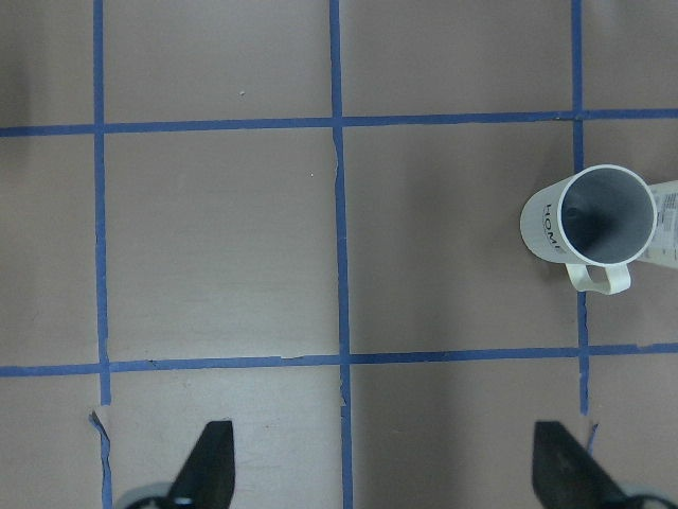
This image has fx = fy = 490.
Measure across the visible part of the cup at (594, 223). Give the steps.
Physical size ≈ 9.0 cm
Endpoints: (563, 262), (636, 174)
Apparent size = √((636 - 563)² + (262 - 174)²) = 114 px
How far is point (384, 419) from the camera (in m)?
0.488
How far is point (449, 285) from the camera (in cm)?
49.0
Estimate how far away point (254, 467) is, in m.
0.488
